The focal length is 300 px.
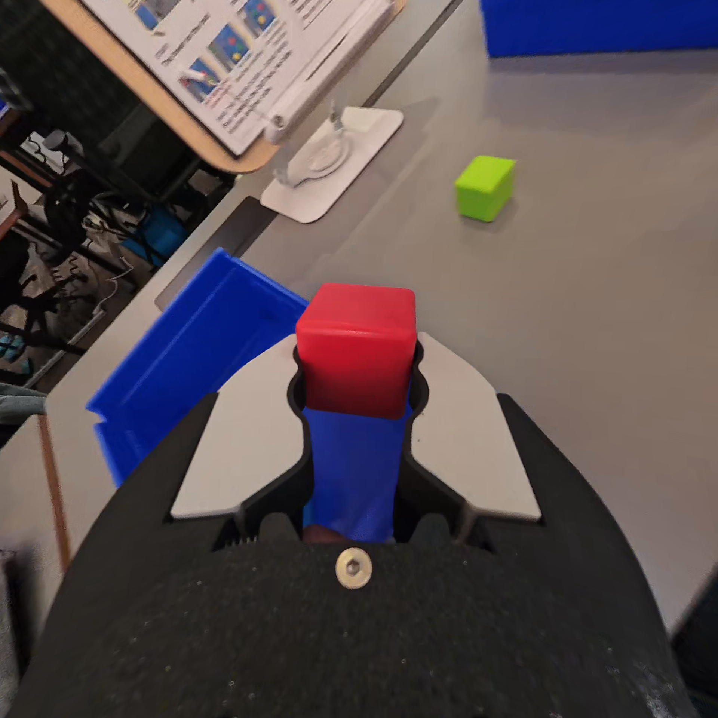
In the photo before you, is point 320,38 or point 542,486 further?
point 320,38

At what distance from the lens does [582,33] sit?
34.4 centimetres

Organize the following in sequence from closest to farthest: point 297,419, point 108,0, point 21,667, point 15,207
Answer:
point 297,419 → point 108,0 → point 21,667 → point 15,207

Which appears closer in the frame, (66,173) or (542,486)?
(542,486)

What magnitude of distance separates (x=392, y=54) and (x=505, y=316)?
573mm

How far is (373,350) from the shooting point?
103mm

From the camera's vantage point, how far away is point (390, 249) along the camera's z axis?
0.363m

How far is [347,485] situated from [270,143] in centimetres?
36.3

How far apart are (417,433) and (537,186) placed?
1.162 feet

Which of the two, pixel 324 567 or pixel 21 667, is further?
pixel 21 667

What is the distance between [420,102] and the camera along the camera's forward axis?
451 millimetres

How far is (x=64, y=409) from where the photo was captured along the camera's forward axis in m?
0.514

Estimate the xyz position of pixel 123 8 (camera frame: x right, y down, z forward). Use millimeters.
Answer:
(-204, -303, 261)

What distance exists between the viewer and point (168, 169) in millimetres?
1453

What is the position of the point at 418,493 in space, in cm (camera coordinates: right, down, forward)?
(1.4, 3.2, 7.1)

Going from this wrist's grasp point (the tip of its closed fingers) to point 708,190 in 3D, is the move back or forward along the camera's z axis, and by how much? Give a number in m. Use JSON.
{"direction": "forward", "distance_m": 0.106}

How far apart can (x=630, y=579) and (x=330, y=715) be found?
0.052 meters

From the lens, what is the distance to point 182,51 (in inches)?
11.09

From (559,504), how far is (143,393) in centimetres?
38.6

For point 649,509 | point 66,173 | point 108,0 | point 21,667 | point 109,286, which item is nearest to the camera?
point 649,509

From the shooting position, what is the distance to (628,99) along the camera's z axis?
312mm

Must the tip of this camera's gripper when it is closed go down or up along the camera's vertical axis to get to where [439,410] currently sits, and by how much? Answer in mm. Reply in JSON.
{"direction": "down", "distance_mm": 24}

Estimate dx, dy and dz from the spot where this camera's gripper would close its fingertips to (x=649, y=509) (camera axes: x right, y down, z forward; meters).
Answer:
(0.186, 0.105, 0.048)

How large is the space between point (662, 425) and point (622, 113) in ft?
1.052

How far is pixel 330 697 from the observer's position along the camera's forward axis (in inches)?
1.47

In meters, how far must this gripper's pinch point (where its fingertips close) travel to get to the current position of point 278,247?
0.368

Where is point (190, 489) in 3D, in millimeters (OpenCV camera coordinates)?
(-36, 28, 65)
